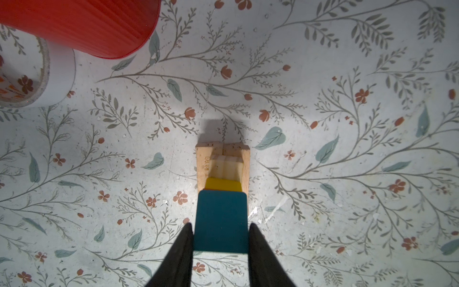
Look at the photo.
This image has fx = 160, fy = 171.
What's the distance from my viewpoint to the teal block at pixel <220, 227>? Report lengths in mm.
88 mm
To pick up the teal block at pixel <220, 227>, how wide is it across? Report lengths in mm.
29 mm
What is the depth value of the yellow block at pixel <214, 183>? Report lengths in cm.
12.6 cm
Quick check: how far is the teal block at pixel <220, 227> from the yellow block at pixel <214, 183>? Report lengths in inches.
1.6 in
